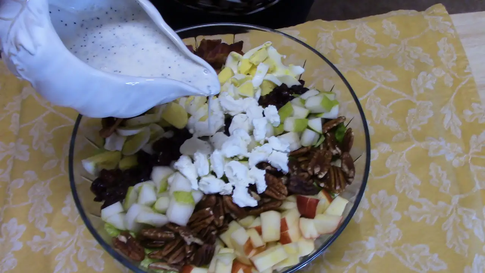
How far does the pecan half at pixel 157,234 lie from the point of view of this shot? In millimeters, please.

393mm

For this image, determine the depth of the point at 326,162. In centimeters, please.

42.4cm

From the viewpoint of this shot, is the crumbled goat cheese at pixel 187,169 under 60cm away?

Yes

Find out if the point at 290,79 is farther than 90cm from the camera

No

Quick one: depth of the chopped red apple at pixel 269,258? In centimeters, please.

37.9cm

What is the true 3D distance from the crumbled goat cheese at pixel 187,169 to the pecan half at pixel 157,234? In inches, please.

2.4in

